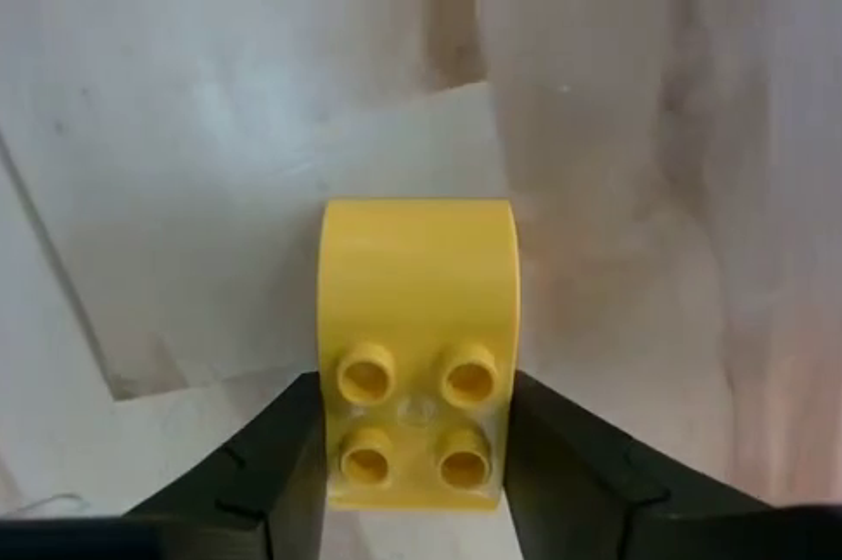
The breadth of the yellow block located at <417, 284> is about 3.2 centimetres.
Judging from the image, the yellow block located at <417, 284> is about 5.5 centimetres long.
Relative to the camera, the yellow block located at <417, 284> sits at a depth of 8.9 centimetres.
